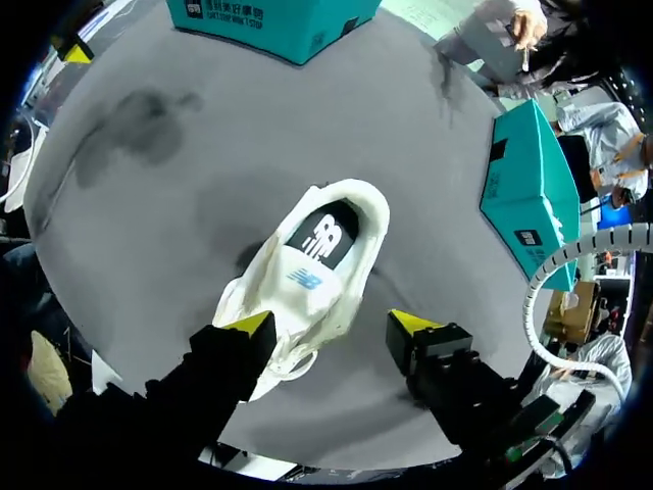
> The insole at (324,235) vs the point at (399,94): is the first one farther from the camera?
No
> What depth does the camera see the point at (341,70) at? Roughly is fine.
11 inches
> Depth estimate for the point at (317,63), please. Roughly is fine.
11 inches
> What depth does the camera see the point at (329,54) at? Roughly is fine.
11 inches
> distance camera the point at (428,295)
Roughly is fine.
12 inches
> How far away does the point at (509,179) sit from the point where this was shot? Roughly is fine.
11 inches
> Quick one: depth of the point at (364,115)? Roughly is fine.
11 inches
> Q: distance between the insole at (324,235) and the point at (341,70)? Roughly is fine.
11 inches
